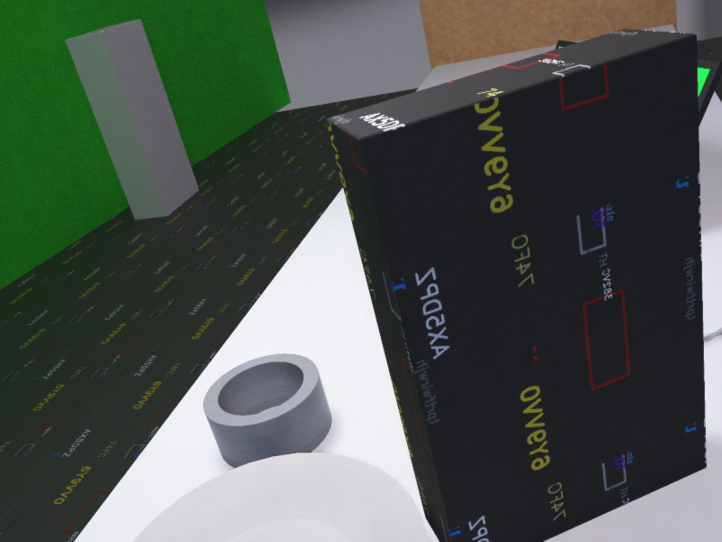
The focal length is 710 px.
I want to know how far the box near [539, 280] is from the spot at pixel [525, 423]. ~0.090 m.
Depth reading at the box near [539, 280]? ~0.384 m.
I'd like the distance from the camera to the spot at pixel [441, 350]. ~0.381 m.
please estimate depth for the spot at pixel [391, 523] ~0.480 m.
